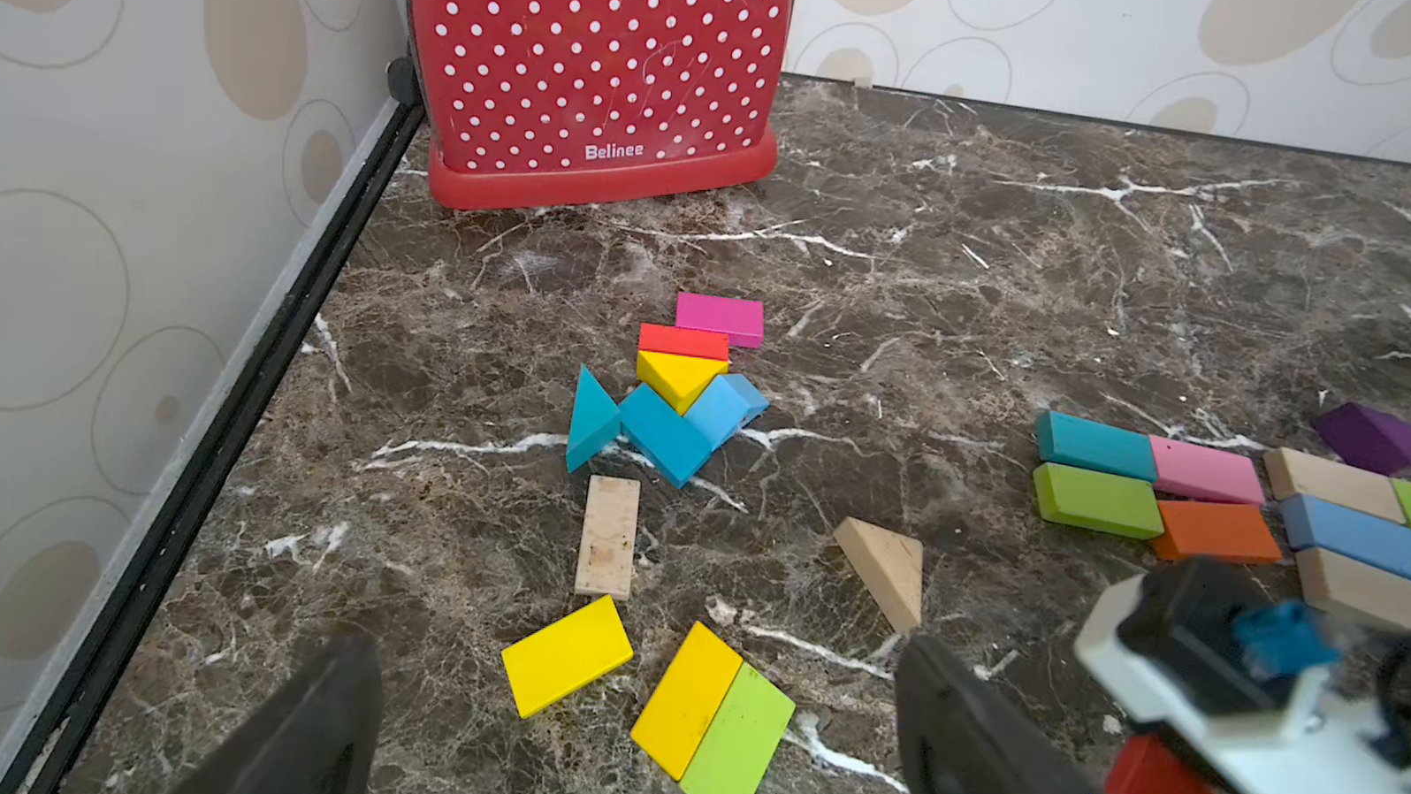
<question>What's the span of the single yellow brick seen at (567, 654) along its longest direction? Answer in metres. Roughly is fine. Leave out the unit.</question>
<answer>0.06</answer>
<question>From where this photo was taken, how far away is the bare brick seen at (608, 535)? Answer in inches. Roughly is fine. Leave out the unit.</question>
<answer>13</answer>
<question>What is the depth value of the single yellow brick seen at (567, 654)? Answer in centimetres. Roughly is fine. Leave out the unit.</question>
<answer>30</answer>
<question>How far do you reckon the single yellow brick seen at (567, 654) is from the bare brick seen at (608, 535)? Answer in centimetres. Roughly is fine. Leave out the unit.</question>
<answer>6</answer>
